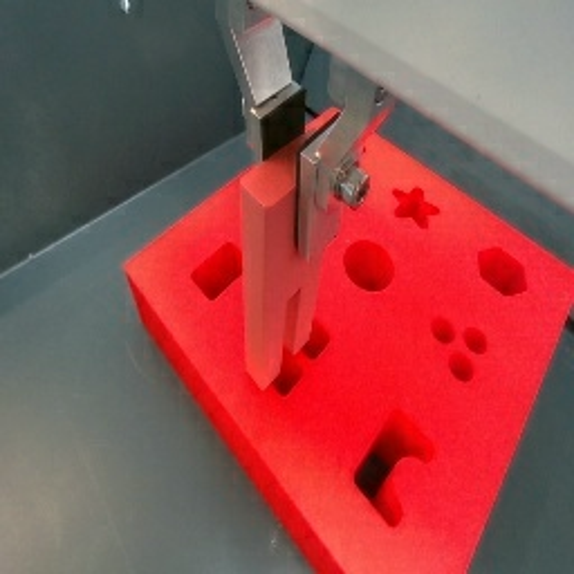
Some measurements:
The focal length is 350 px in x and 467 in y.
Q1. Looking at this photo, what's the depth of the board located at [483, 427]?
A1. 189mm

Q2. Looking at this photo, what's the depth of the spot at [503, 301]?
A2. 232mm

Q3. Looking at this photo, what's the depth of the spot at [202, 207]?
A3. 264mm

